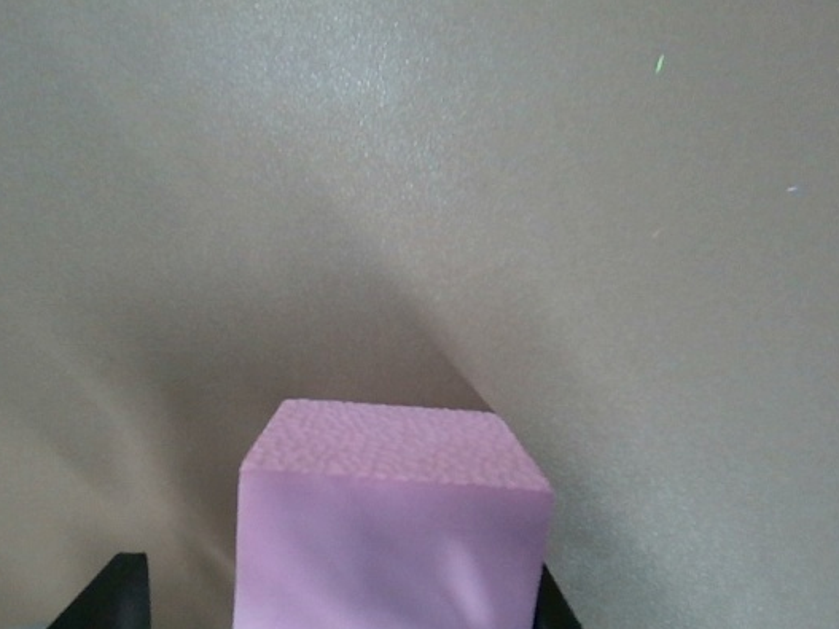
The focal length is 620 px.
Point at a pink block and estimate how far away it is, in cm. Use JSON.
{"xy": [394, 521], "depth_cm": 11.7}
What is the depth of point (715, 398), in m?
0.17
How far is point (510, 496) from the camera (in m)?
0.12
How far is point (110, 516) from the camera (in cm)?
18.2
